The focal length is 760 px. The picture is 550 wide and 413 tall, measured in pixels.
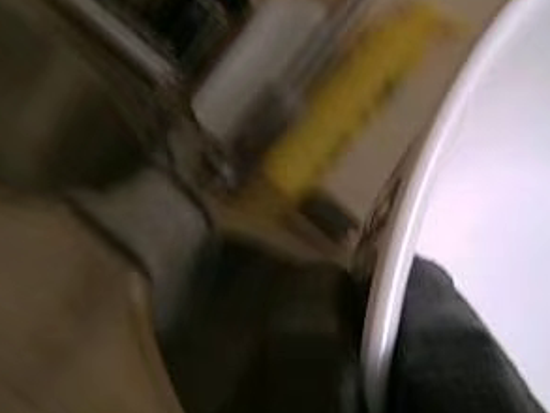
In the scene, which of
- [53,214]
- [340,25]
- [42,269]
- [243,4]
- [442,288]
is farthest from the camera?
[243,4]

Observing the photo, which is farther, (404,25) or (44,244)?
(404,25)

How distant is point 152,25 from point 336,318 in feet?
1.799

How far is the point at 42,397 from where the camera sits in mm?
202

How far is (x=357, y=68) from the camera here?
58.7 cm

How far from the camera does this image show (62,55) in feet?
1.835

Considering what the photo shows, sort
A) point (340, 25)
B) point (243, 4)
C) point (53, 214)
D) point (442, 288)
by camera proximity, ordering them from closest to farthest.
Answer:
point (442, 288), point (53, 214), point (340, 25), point (243, 4)

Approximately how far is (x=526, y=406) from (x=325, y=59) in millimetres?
489

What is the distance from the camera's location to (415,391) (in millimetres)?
65

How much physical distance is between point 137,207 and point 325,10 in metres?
0.266

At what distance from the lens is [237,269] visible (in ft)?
1.545

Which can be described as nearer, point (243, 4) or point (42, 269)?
point (42, 269)

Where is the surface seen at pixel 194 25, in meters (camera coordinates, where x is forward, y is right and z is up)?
(0.590, -0.063, 0.139)

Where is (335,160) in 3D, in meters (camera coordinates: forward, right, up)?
(0.623, 0.049, 0.037)

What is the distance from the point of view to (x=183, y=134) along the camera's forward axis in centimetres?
56.3

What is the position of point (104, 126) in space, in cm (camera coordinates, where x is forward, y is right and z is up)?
(53.4, -12.0, 5.5)

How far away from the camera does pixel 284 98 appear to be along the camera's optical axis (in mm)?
535

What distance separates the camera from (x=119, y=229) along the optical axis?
346mm

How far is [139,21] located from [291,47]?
0.393 feet

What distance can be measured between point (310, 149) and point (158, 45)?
0.142 meters

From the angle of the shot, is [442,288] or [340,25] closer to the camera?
[442,288]

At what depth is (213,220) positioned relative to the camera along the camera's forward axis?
452mm
